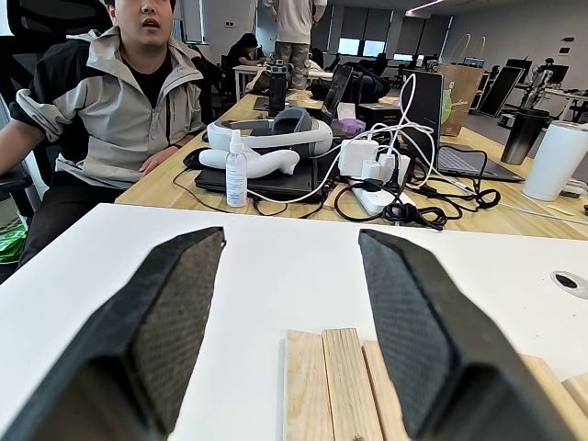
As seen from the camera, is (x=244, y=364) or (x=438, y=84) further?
(x=438, y=84)

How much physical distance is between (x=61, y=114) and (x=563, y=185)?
130.2 centimetres

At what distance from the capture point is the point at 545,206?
0.631 meters

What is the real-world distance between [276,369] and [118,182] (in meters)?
0.836

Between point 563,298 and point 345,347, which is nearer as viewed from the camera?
point 345,347

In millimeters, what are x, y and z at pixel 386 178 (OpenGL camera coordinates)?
(195, 102, -575)

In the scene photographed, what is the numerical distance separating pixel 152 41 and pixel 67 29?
427 millimetres

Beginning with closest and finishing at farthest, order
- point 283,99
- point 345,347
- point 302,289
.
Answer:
point 345,347 → point 302,289 → point 283,99

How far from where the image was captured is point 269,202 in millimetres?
554

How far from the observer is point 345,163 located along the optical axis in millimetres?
600

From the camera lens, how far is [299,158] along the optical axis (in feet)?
1.967

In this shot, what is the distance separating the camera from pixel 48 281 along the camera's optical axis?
342 mm

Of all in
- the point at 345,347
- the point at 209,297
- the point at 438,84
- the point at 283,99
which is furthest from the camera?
the point at 283,99

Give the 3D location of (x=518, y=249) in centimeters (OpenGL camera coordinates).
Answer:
(37.6, -3.6, -46.3)

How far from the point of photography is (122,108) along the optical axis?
0.811m

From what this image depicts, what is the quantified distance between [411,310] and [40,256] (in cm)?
48.7

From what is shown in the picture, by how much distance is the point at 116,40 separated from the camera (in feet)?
2.552

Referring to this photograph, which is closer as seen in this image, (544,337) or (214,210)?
(544,337)

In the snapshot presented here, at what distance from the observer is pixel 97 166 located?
2.761 feet

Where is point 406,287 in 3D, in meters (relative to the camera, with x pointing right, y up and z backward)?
(0.027, -0.014, -0.066)

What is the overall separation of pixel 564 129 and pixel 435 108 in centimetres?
26.0

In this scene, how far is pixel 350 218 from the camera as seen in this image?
20.55 inches
